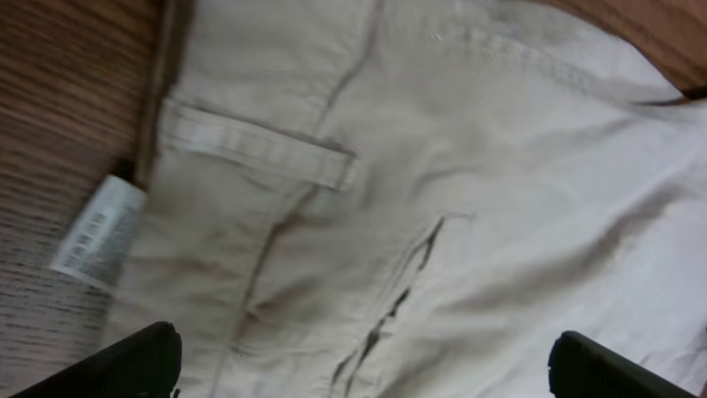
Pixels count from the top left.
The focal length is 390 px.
**Question:** distance from camera to the surface at column 373, row 183? Give it in centimeters.
**Answer:** 17.3 centimetres

**Question:** Quick one: depth of the surface at column 370, row 281? Give it in centimeters.
**Answer:** 18.6 centimetres

**Question:** Can you estimate how far the surface at column 412, row 158 is from the surface at column 373, row 183? Give it in centimeters.
**Answer:** 2.1 centimetres

